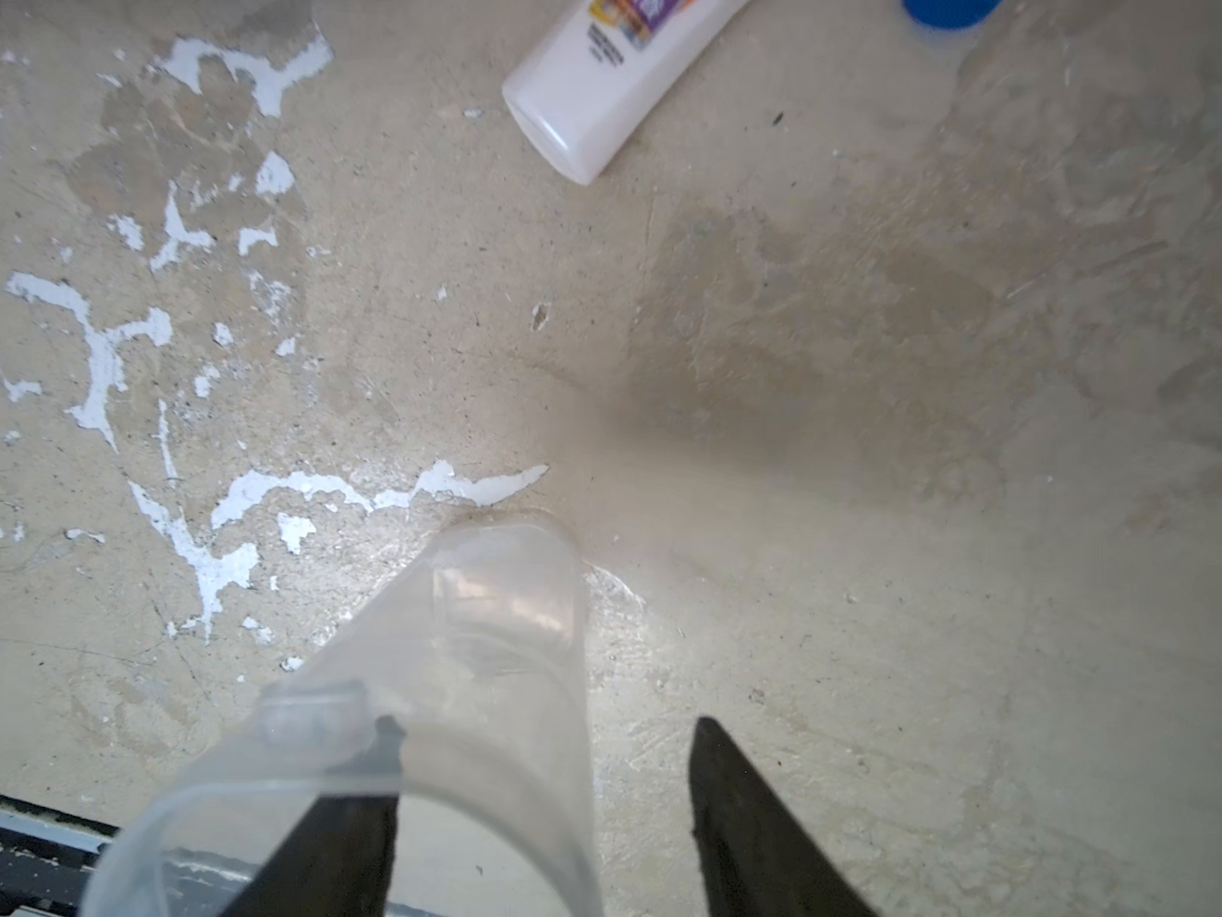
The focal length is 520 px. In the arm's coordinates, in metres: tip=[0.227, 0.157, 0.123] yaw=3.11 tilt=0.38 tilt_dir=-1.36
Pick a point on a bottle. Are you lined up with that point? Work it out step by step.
Bottle: at (597, 70)
Spot straight below the gripper: (570, 566)
Error right in the image ≈ 0.007 m
Error up in the image ≈ 0.153 m
Image right, in the arm's axes = (cos(yaw), sin(yaw)) = (cos(3.11), sin(3.11)) = (-1.000, 0.032)
Image up, in the arm's axes = (-sin(yaw), cos(yaw)) = (-0.032, -1.000)
Move = error right · image right + error up · image up = 0.007 · (-1.000, 0.032) + 0.153 · (-0.032, -1.000) = (-0.012, -0.153) m
New position = tip + move = (0.227, 0.157) + (-0.012, -0.153) = (0.215, 0.004) m
Distance to move = √((-0.012)² + (-0.153)²) = 0.153 m
Lined up (within 0.02 m)? 0.153 ≥ 0.02, so no
